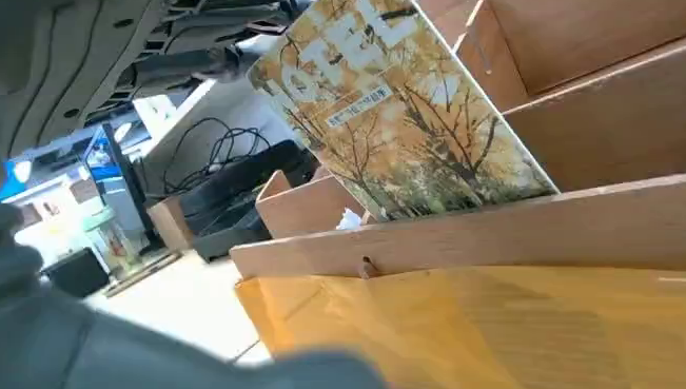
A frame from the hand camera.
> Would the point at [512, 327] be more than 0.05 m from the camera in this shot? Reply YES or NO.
YES
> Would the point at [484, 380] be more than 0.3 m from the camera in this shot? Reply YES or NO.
NO
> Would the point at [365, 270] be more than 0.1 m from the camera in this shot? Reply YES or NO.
YES
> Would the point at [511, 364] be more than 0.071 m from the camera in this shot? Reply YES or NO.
YES
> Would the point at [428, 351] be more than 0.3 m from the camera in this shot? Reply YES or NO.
NO
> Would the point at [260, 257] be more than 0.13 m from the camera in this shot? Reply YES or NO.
YES
